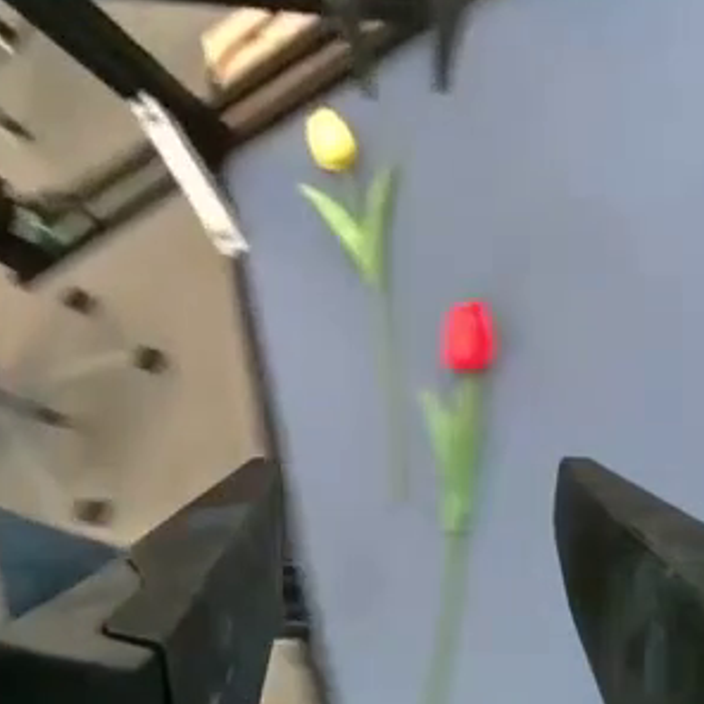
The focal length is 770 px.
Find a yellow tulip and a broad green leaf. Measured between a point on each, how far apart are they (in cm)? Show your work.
Yellow tulip: at (327, 132), depth ≈ 64.8 cm
Broad green leaf: at (331, 212), depth ≈ 64.7 cm
Difference across the image ≈ 6.8 cm
Depth difference = 64.8 - 64.7 = 0.1 cm
Straight-line distance = √(difference across the image² + depth difference²) = √(6.8² + 0.1²) = 6.8 cm
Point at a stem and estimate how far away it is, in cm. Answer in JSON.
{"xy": [453, 581], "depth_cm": 49.2}
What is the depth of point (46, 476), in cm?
190.9
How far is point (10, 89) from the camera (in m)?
2.893
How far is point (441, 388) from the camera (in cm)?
54.2
